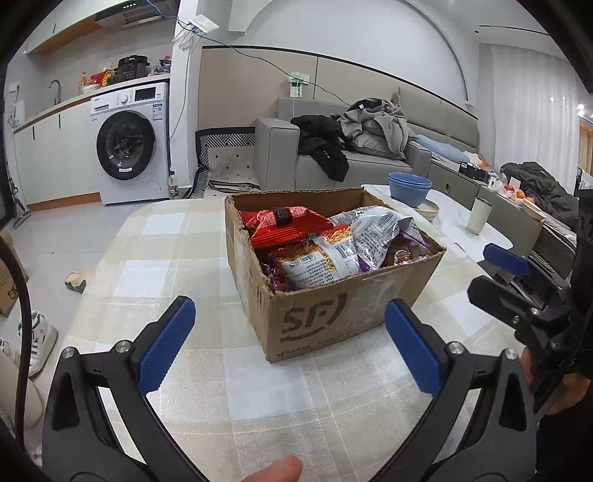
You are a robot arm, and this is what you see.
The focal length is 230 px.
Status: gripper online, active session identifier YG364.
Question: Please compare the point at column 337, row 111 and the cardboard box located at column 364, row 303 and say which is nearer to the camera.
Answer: the cardboard box located at column 364, row 303

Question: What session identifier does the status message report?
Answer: The reported session identifier is YG364.

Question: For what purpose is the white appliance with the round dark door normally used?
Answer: It is normally used for washing clothes and other laundry.

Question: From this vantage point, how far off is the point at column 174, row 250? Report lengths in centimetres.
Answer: I'd say 39.4 centimetres.

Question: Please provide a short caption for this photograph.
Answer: Open box of packaged snacks on a table

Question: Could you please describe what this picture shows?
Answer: The picture shows an open cardboard box filled with colourful packets on a cloth-covered table, with gripper jaws in the foreground and a living area with a sofa and a washing machine behind it.

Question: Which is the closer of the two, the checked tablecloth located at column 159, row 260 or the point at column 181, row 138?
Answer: Going with the checked tablecloth located at column 159, row 260.

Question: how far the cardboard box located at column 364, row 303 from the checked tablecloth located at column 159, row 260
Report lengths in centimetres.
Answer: roughly 34.6 centimetres

